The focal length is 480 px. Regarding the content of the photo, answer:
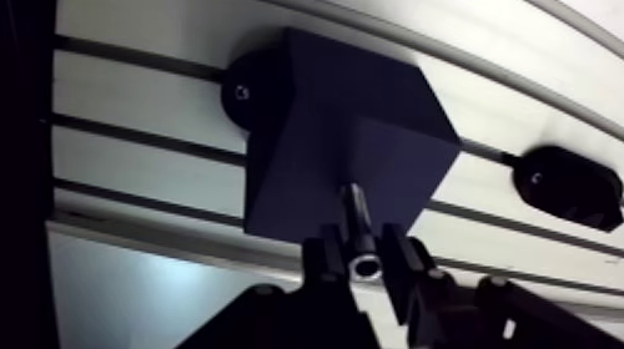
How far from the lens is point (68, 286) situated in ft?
1.05

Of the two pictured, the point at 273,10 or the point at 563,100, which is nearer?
the point at 273,10

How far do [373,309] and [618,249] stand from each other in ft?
0.79

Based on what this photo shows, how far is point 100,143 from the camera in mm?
261

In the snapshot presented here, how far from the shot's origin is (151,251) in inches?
12.00

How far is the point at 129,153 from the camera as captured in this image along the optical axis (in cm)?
26.8

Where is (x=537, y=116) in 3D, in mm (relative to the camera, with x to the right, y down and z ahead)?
(139, -37, 270)

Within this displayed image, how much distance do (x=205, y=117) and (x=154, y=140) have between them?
3.6cm

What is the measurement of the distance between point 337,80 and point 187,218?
0.16 metres

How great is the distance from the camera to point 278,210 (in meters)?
0.21

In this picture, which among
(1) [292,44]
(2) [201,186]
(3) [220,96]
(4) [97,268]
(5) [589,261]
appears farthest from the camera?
(5) [589,261]

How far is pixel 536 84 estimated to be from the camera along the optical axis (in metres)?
0.26

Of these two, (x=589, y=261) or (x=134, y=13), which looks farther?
(x=589, y=261)

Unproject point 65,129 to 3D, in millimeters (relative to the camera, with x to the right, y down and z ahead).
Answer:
(-142, -28, 251)

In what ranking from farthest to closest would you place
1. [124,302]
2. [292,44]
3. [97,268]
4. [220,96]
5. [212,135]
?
[124,302] → [97,268] → [212,135] → [220,96] → [292,44]

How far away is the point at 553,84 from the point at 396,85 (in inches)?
4.45

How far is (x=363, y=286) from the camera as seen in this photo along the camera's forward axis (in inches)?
13.72

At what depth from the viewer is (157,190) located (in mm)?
286

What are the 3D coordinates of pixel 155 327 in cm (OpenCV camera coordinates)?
(-12.7, 12.5, 36.4)

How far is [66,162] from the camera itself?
0.27 meters

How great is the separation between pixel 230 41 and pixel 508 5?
145 mm

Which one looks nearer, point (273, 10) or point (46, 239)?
point (273, 10)

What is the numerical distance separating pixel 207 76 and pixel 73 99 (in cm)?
7.7
